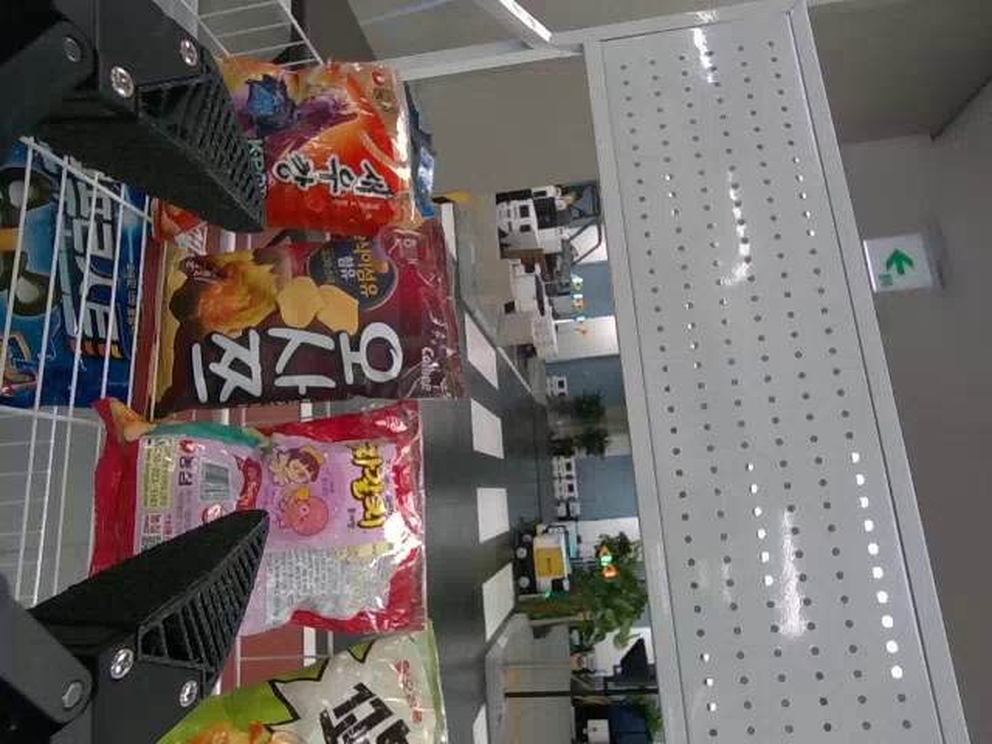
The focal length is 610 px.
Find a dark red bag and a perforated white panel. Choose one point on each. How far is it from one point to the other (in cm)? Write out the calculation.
Dark red bag: at (310, 316), depth ≈ 45.0 cm
Perforated white panel: at (775, 372), depth ≈ 46.8 cm
Difference in the image plane ≈ 35.4 cm
Depth difference = 46.8 - 45.0 = 1.8 cm
Total distance = √(difference in the image plane² + depth difference²) = √(35.4² + 1.8²) = 35.4 cm
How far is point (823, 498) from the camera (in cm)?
44.3
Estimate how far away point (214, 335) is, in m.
0.438
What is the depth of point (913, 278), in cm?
243.7
